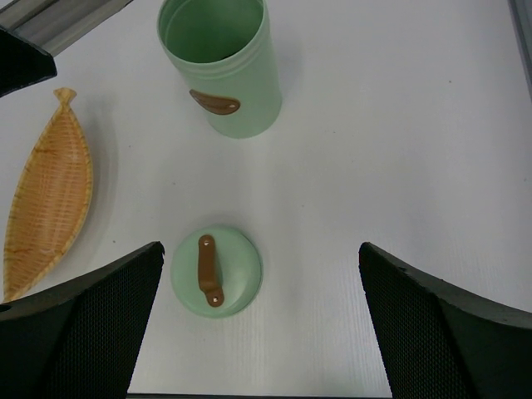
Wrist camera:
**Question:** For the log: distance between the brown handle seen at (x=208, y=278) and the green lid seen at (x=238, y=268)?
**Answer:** ~0.037 m

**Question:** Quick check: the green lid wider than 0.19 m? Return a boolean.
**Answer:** false

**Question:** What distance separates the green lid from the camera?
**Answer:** ~0.369 m

